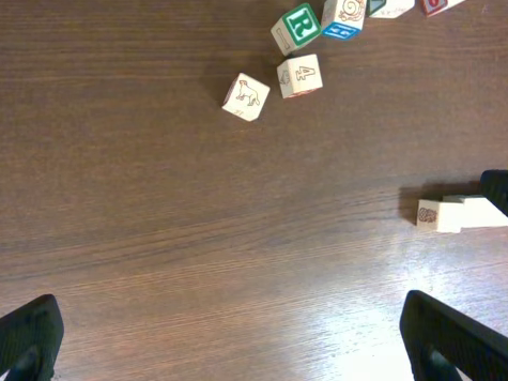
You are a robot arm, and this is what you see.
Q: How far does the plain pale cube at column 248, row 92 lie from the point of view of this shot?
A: 0.304 metres
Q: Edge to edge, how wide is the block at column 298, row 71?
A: 0.036 metres
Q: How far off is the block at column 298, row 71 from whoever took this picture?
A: 0.312 metres
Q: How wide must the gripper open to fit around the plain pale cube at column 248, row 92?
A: 0.032 metres
